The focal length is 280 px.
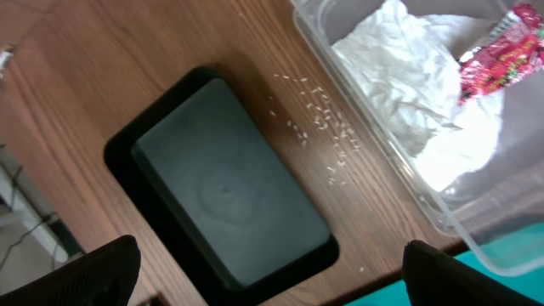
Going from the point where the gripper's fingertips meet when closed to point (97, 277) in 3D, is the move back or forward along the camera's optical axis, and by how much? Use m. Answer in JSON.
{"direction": "back", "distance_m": 0.023}

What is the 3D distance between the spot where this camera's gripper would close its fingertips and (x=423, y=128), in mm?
180

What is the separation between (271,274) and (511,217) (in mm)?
292

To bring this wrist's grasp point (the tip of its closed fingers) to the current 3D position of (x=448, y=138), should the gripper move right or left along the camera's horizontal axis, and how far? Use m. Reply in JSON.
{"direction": "right", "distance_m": 0.131}

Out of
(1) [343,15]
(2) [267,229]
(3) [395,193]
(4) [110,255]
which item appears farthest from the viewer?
(2) [267,229]

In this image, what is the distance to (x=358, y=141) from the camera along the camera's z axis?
1.075ft

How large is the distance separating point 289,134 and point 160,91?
17.9cm

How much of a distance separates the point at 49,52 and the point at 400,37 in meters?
0.452

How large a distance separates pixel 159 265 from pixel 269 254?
17.0 centimetres

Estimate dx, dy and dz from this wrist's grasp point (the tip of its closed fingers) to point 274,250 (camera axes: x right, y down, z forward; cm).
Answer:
(0.2, 9.4, 26.9)

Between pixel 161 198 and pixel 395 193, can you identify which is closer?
pixel 395 193

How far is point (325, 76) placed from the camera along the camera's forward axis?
32.3 centimetres

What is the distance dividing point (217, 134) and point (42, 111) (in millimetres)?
270

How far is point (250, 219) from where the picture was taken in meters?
0.365

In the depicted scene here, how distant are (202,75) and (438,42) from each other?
0.251m

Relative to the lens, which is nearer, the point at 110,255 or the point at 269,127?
the point at 110,255

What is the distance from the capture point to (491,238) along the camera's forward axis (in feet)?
1.030

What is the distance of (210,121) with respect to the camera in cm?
35.3

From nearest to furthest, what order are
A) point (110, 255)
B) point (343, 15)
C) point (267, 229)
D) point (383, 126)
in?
1. point (110, 255)
2. point (383, 126)
3. point (343, 15)
4. point (267, 229)

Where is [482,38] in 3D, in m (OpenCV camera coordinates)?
(0.189, -0.104, 0.246)

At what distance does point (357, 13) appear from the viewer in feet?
1.003

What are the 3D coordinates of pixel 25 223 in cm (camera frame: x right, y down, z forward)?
(-141.1, 39.9, 155.6)

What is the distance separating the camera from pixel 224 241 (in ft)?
1.235

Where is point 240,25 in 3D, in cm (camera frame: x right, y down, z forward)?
(-3.9, -15.5, 33.1)

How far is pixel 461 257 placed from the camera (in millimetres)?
323

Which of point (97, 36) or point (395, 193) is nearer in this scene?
point (395, 193)

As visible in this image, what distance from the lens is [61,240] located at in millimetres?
1531
